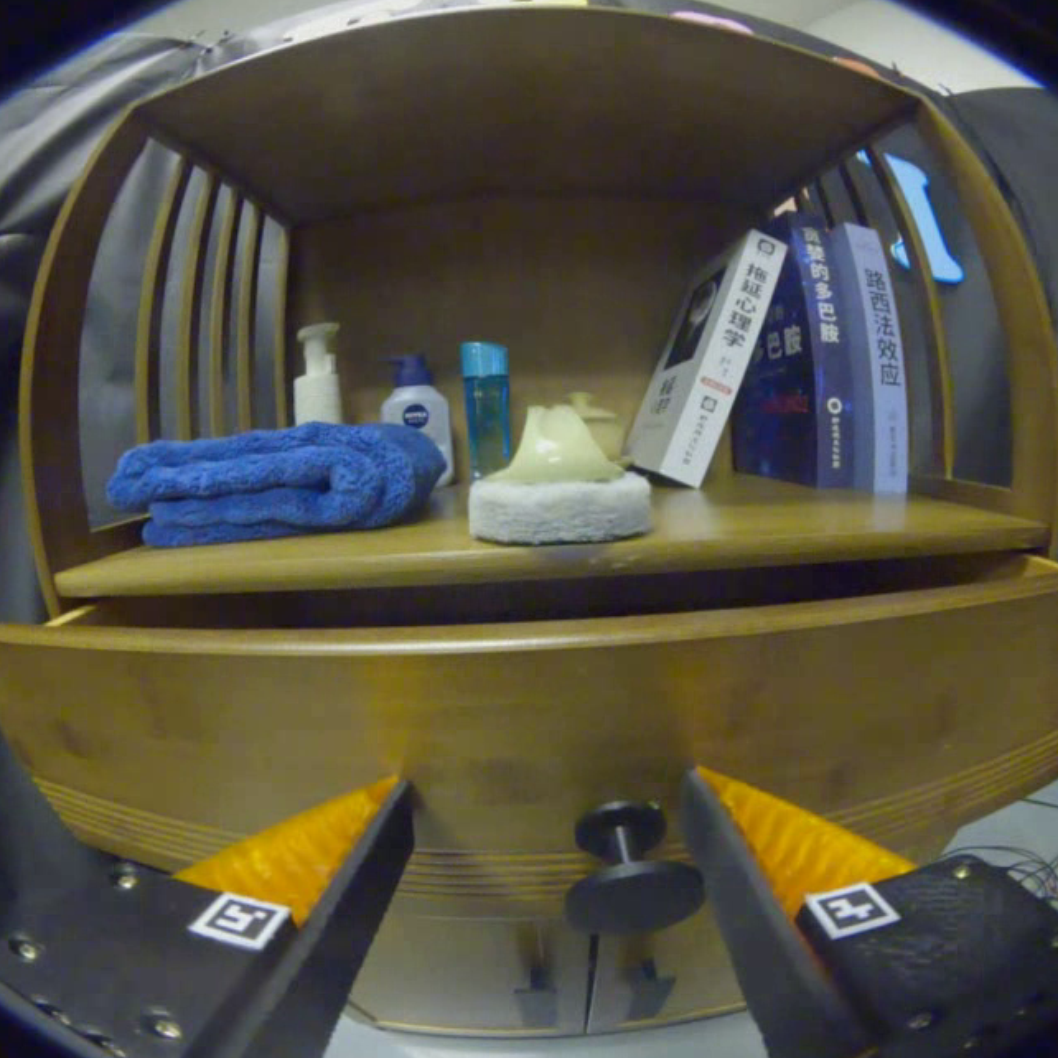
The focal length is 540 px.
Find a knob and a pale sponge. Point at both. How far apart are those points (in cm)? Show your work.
Knob: pixel (641, 894), depth: about 11.5 cm
Pale sponge: pixel (569, 511), depth: about 19.2 cm
Difference across the image: about 12.2 cm
Depth difference = 19.2 - 11.5 = 7.7 cm
Straight-line distance = sqrt(difference across the image^2 + depth difference^2) = sqrt(12.2^2 + 7.7^2) = 14.4 cm
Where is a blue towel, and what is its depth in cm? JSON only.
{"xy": [312, 478], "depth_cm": 23.4}
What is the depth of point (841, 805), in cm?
15.5
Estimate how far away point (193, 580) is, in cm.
19.2
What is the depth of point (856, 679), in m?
0.14
